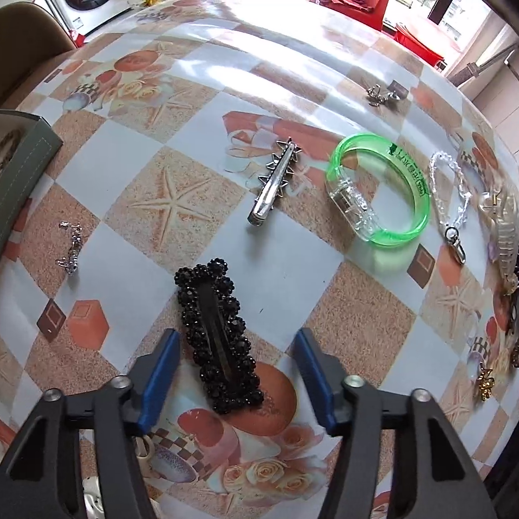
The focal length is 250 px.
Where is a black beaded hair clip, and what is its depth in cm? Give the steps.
Position in the image: (212, 321)
Edge pixels: (190, 344), (244, 329)
Apparent size = √((244 - 190)² + (344 - 329)²) = 56 px
Physical size ≈ 2.8 cm
Distance = focal length · physical size / apparent size = 250 · 2.8 / 56 = 12.5 cm
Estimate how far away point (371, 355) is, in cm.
12.3
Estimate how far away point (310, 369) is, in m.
0.09
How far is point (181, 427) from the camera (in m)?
0.12
